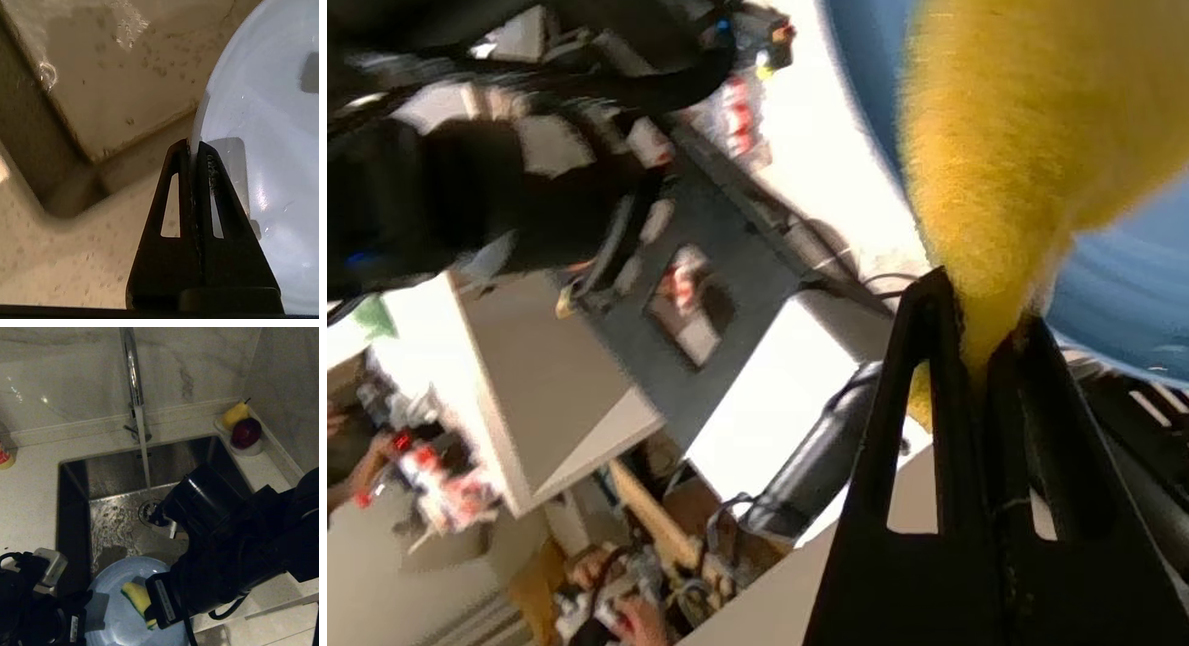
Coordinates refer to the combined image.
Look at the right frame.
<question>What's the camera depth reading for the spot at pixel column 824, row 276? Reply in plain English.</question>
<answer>The image puts the spot at pixel column 824, row 276 at a depth of 16.1 in.</answer>
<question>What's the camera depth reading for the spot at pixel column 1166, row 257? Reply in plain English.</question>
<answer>The image puts the spot at pixel column 1166, row 257 at a depth of 7.9 in.</answer>
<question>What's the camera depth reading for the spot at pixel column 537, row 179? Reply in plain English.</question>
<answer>The image puts the spot at pixel column 537, row 179 at a depth of 16.7 in.</answer>
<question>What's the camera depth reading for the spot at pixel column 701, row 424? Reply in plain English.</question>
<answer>The image puts the spot at pixel column 701, row 424 at a depth of 18.4 in.</answer>
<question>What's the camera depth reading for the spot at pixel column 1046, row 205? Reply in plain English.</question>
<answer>The image puts the spot at pixel column 1046, row 205 at a depth of 4.0 in.</answer>
